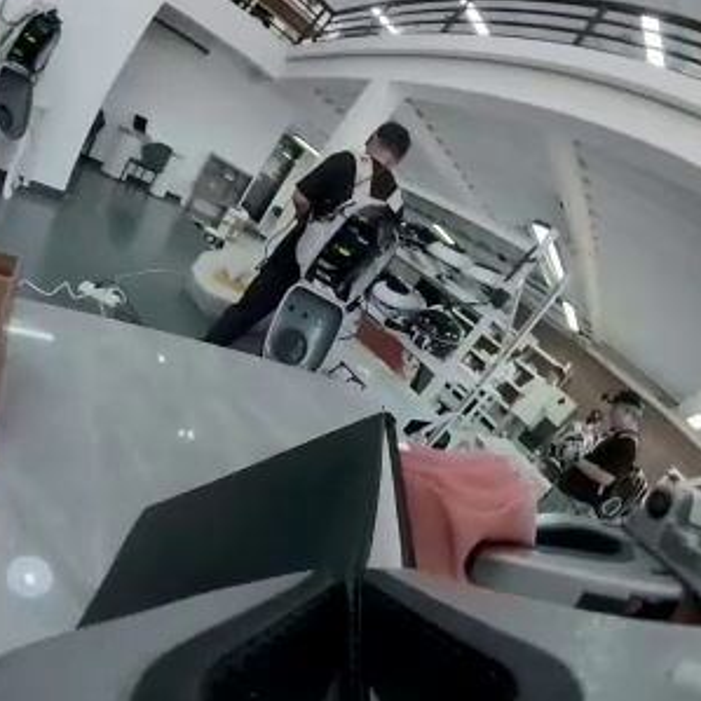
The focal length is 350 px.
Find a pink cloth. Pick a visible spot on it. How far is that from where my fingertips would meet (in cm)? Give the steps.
Where the fingertips would meet: pixel (370, 557), depth: about 11.0 cm
Pink cloth: pixel (467, 500), depth: about 15.3 cm
Ahead = object depth - fingertip depth = 15.3 - 11.0 = 4.3 cm
Right of the fingertips: about 4.7 cm
Down from the fingertips: about -0.5 cm
Total distance = sqrt(ahead^2 + right^2 + down^2) = sqrt(4.3^2 + 4.7^2 + (-0.5)^2) = 6.4 cm
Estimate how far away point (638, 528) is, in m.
0.166
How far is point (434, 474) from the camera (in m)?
0.168
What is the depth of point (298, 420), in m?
0.582
